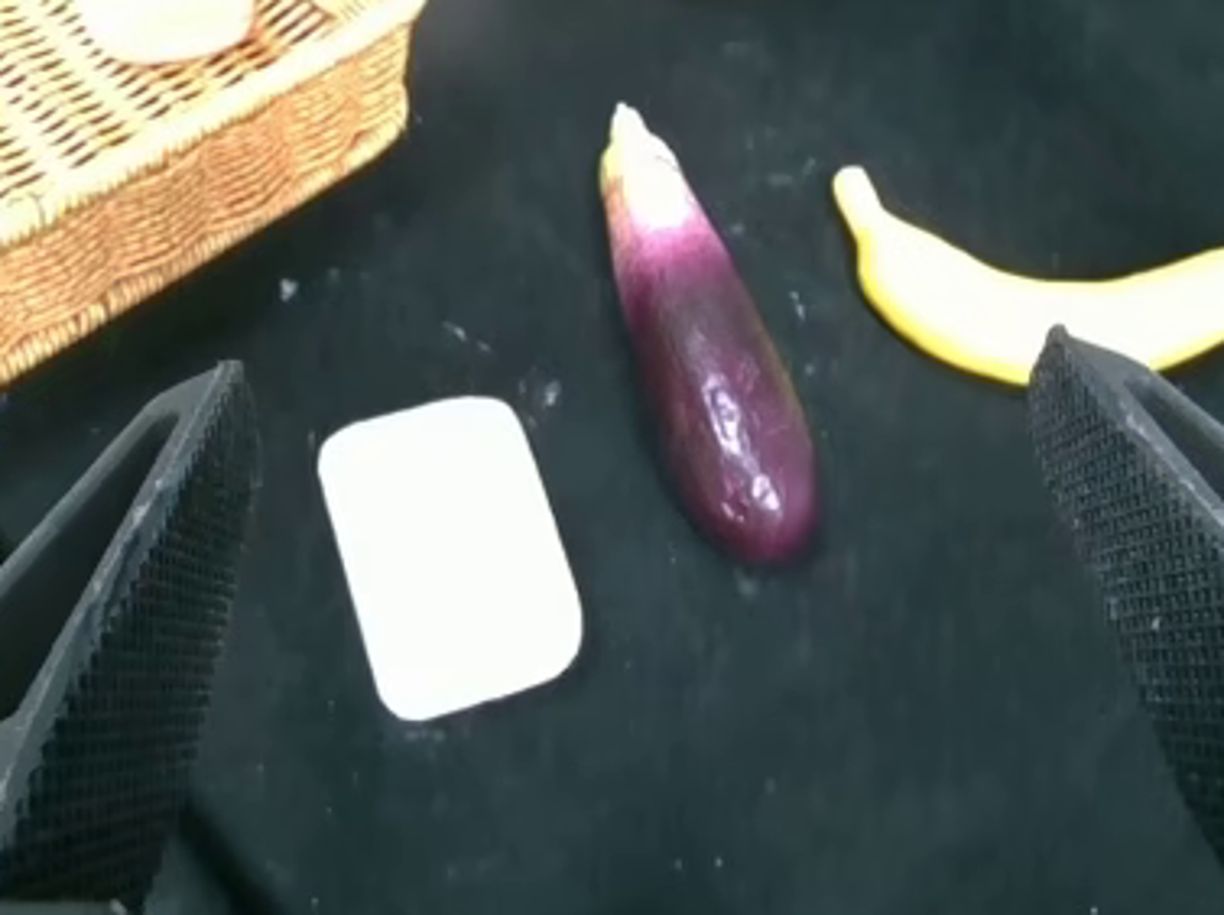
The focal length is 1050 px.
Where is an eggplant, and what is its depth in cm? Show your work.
Pixel: (719, 387)
Opposite edges: (639, 354), (759, 314)
Apparent span = sqrt((759 - 639)^2 + (354 - 314)^2) = 126 px
Physical span ≈ 4.0 cm
Depth = focal length * physical span / apparent span = 1050 * 4.0 / 126 = 33.3 cm
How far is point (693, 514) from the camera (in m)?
0.321
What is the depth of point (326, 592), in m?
0.302
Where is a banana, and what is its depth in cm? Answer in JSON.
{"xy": [978, 313], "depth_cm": 36.2}
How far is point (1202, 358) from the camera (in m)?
0.408
